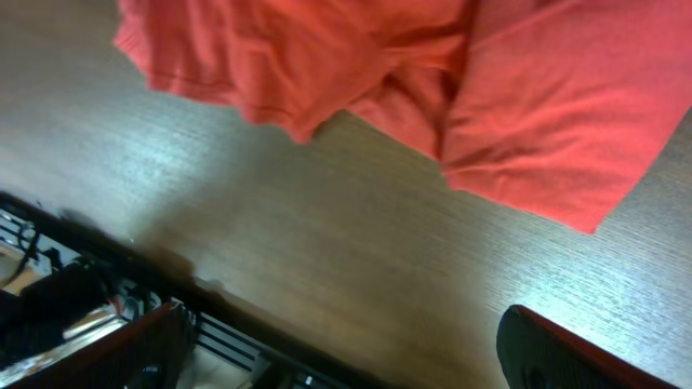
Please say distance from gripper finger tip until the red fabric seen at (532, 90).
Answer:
Approximately 18.2 centimeters
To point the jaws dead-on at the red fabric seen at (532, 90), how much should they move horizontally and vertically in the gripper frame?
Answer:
10.9 centimeters right, 4.2 centimeters up
